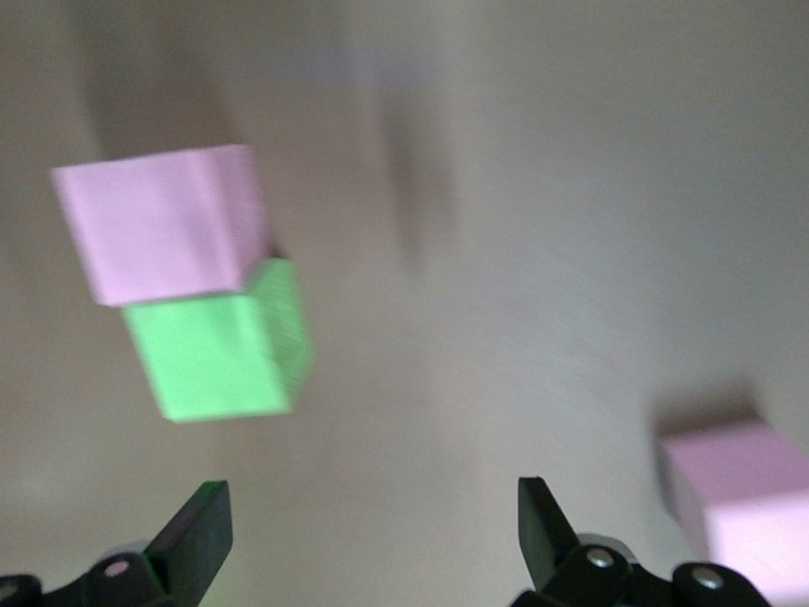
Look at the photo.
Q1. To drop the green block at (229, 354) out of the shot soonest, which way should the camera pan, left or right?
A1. right

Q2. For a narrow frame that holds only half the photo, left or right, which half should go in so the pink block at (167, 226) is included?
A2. left

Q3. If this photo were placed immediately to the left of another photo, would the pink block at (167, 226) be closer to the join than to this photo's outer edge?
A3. no

